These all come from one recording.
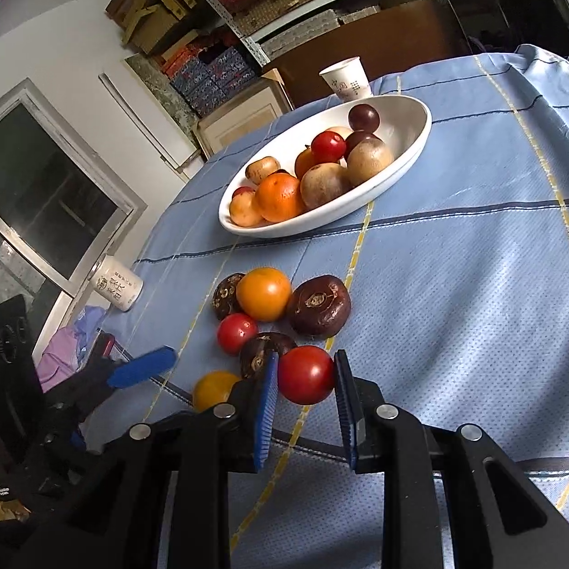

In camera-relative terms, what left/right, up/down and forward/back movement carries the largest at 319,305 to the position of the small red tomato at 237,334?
0.055 metres left, 0.021 metres down and 0.017 metres forward
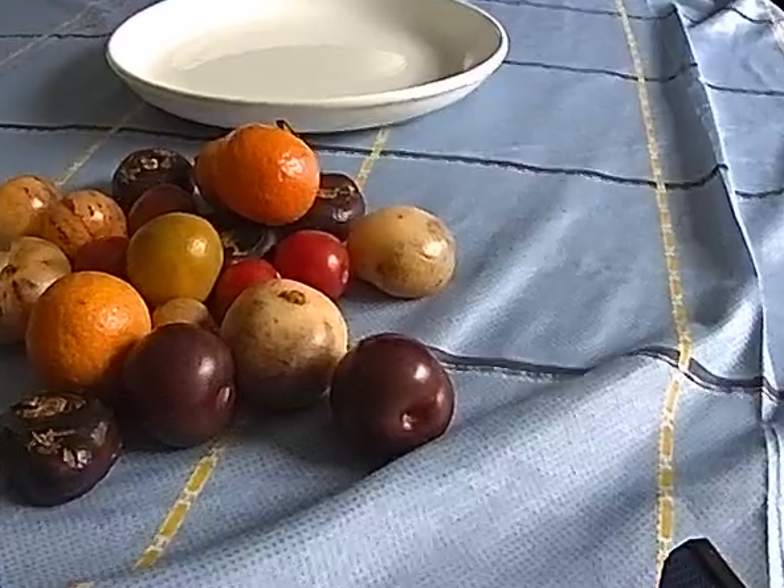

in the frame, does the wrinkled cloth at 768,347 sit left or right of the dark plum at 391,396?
right
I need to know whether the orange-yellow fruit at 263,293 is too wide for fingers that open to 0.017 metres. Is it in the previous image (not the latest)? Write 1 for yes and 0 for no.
1
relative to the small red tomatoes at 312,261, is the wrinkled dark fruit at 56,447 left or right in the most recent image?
left
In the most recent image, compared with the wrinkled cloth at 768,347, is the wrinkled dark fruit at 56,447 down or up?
down
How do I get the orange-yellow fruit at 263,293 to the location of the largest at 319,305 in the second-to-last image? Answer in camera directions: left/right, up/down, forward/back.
0.036 metres right, 0.007 metres down and 0.015 metres back
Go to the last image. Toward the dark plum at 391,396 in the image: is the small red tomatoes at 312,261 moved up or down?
down
